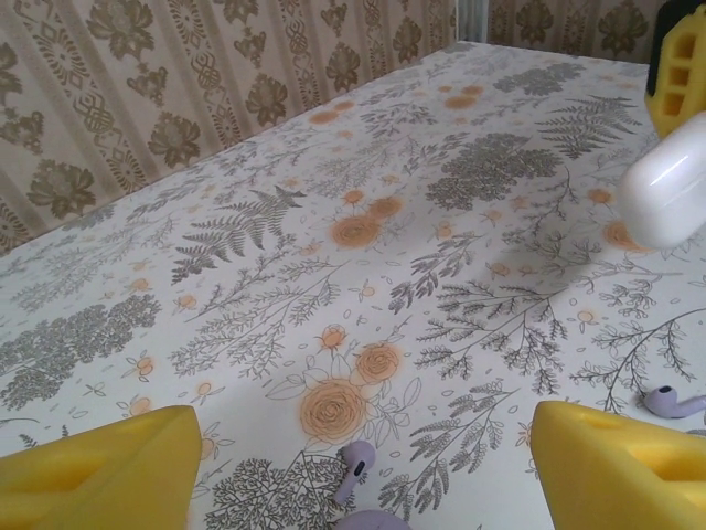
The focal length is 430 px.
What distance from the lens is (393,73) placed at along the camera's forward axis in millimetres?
677

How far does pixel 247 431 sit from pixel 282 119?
499mm

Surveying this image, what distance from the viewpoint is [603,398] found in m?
0.236

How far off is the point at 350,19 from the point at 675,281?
562 mm

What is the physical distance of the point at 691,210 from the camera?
0.577 feet

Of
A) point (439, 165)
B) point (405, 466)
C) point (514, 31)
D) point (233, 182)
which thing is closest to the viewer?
point (405, 466)

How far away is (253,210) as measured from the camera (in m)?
0.436

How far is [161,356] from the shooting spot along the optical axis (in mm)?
309

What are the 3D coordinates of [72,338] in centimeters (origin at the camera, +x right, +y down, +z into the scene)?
(-22.5, 5.7, 33.6)

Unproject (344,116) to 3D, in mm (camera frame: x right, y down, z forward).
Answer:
(-16, -201, 578)

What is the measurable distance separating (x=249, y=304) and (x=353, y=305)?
83 millimetres

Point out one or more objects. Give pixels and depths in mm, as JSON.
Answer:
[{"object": "white charging case", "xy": [664, 199], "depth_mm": 170}, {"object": "flowered table", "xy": [332, 166], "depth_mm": 482}, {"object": "purple earbud", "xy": [355, 462], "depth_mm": 218}]

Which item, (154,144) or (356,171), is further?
(154,144)

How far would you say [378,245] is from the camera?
365 millimetres

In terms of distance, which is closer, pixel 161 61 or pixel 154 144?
pixel 161 61

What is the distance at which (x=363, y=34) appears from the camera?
0.665 m

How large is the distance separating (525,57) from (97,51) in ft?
1.873

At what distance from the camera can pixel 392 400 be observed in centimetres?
25.6
